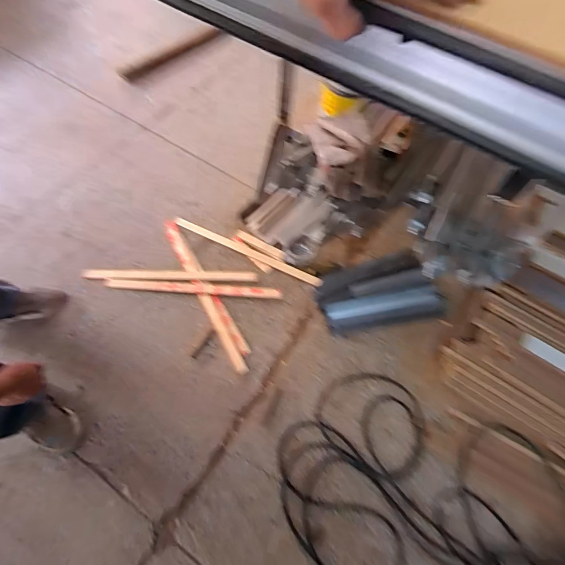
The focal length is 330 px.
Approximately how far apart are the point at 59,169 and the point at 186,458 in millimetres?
1316

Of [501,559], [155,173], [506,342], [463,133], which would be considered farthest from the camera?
[155,173]

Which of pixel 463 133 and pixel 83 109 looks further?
pixel 83 109

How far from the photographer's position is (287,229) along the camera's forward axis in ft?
4.315

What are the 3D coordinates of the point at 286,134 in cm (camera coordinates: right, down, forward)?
(1.4, -53.6, 119.6)

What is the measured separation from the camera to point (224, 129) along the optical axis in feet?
5.341

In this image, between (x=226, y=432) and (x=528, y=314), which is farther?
(x=528, y=314)

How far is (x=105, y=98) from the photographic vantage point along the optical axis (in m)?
1.639

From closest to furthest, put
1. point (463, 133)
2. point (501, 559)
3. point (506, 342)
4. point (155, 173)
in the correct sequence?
point (463, 133) → point (501, 559) → point (506, 342) → point (155, 173)

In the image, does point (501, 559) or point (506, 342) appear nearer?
point (501, 559)

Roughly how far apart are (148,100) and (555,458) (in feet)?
7.179

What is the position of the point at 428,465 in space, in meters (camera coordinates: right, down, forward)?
(0.447, 0.562, 1.012)

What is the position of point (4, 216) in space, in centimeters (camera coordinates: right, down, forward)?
(-110.1, -26.1, 130.6)

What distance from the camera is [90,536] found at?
903 mm

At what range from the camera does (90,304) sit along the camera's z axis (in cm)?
117.5

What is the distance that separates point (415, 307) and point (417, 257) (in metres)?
0.213

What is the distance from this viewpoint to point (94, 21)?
1.935m

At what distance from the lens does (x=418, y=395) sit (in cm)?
110.1

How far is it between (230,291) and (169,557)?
785 millimetres

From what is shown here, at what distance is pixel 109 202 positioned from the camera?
4.545 feet

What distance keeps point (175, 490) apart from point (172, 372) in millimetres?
341

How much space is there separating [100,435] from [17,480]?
0.232m

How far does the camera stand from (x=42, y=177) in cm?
142.5
